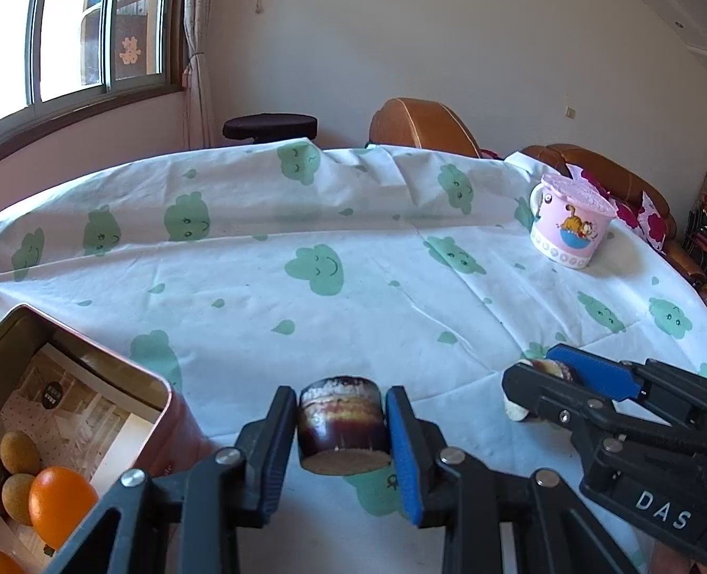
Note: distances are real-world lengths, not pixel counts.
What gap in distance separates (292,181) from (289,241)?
6.7cm

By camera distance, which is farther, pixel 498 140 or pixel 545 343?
pixel 498 140

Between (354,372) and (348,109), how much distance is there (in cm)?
235.9

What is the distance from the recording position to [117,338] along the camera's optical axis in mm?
161

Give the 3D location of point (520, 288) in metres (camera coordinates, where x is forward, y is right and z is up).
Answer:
(0.261, 0.149, 0.002)

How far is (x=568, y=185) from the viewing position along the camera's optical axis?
0.308m

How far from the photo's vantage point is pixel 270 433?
0.085 meters

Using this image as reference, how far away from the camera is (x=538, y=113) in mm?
2013

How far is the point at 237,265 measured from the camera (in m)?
0.240

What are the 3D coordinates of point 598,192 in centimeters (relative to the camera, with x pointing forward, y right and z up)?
(168.2, 168.9, 69.4)

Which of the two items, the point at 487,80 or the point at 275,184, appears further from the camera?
the point at 487,80

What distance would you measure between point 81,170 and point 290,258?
4.726 ft

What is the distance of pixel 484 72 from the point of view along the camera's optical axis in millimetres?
1870

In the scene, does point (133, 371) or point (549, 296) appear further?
point (549, 296)

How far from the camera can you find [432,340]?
19.5 cm

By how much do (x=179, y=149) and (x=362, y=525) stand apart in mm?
2312

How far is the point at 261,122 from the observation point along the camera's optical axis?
5.688ft
